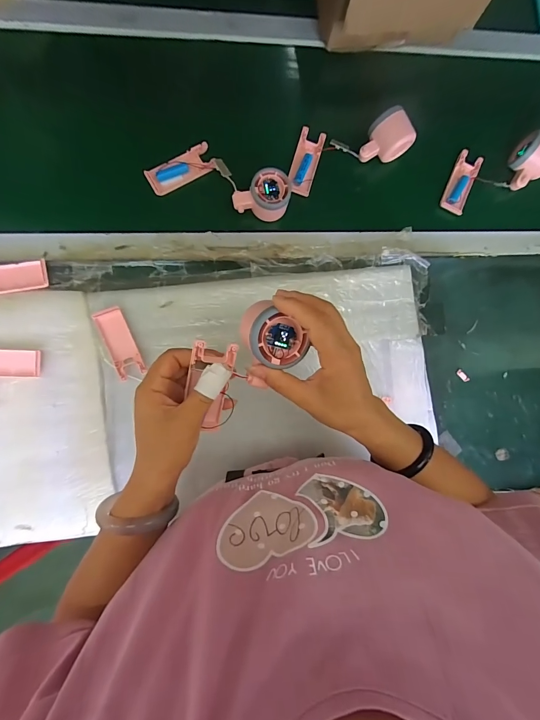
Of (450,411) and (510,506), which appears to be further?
(450,411)

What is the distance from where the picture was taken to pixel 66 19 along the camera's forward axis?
0.522 m

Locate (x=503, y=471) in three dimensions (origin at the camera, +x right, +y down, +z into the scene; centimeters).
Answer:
(39.8, 18.9, 55.8)

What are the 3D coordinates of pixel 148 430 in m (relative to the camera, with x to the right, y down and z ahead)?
(-0.104, 0.060, 0.289)

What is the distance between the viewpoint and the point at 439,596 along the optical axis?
203 millimetres

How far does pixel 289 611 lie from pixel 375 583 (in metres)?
0.059

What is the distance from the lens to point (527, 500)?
314 mm

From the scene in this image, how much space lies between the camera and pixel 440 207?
55.3 centimetres

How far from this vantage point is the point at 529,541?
0.888 ft

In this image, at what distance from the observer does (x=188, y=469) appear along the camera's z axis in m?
0.511

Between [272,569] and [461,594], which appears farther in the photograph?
[272,569]

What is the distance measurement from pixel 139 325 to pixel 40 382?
15.6cm

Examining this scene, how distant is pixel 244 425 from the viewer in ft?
1.726

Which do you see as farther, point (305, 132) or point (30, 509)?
point (305, 132)

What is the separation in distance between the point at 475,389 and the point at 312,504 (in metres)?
0.435

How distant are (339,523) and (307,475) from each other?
5.6cm

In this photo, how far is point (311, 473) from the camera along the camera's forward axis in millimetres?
306

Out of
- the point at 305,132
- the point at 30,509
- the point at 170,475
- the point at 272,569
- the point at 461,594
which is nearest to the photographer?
the point at 461,594

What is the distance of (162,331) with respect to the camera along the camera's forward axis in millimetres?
505

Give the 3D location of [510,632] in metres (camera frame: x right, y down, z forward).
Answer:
(0.132, 0.149, 0.179)

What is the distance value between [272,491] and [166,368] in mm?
146

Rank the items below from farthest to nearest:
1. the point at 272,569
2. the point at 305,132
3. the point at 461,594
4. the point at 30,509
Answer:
the point at 305,132, the point at 30,509, the point at 272,569, the point at 461,594

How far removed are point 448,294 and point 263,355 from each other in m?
0.411
